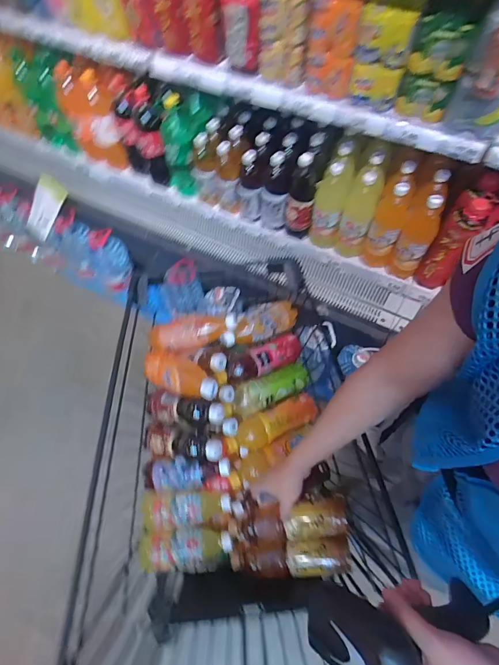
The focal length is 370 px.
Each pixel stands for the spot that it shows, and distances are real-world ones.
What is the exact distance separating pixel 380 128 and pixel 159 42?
2.137 feet

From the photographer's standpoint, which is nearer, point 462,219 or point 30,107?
point 462,219

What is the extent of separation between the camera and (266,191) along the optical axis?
3.646ft

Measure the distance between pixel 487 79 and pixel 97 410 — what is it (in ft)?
6.09

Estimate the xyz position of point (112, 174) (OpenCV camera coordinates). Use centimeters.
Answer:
(-52.7, -60.4, 142.2)

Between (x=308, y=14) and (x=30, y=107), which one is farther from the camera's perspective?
(x=30, y=107)

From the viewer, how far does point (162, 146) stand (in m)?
1.22

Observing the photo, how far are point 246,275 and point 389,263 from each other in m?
0.45

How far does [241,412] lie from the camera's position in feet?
2.55

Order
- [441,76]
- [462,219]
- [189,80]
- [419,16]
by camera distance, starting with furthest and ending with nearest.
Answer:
[189,80] → [462,219] → [441,76] → [419,16]

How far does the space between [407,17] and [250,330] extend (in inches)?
25.37

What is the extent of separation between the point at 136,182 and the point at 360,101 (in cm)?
87.1

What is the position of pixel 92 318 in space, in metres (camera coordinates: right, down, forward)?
(-0.731, -0.063, 1.728)

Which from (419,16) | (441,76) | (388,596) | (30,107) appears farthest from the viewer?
(30,107)

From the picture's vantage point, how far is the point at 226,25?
0.87m

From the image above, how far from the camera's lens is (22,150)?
5.495 ft

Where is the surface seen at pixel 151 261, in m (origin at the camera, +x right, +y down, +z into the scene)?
(-0.366, -0.267, 1.391)

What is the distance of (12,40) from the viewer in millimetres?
1180

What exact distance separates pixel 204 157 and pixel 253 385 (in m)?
0.75

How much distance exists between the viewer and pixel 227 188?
1178 mm

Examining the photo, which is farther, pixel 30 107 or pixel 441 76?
pixel 30 107

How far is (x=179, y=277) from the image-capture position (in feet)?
3.97

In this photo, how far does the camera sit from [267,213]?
118.0cm
